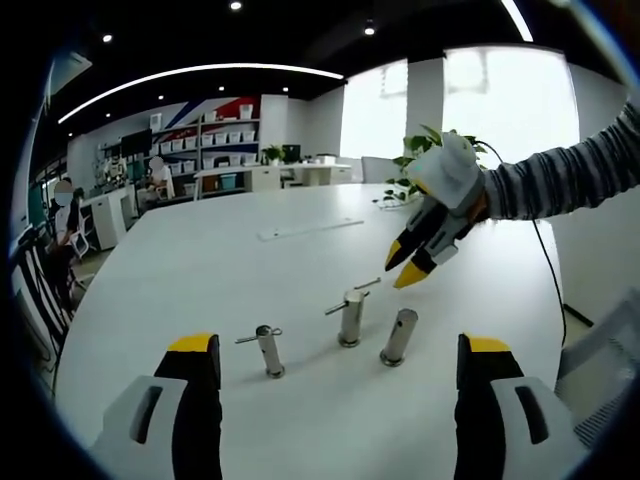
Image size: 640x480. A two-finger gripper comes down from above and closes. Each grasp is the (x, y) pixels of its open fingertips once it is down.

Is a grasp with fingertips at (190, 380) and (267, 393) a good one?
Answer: No

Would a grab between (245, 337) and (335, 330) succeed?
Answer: No

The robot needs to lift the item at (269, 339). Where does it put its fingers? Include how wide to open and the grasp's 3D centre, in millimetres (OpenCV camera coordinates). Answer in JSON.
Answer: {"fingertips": [[230, 366], [295, 342]], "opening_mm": 63, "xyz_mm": [-60, 94, 157]}

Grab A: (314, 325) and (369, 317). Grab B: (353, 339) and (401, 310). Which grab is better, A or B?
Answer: A

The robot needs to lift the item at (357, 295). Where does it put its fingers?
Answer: [[332, 316], [365, 327]]

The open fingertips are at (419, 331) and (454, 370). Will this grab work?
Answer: No

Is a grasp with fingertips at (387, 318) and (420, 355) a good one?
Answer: Yes

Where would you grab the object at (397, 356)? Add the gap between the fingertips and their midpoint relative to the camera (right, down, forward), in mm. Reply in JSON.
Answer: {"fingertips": [[373, 342], [423, 334]], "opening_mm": 53, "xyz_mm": [63, 88, 181]}

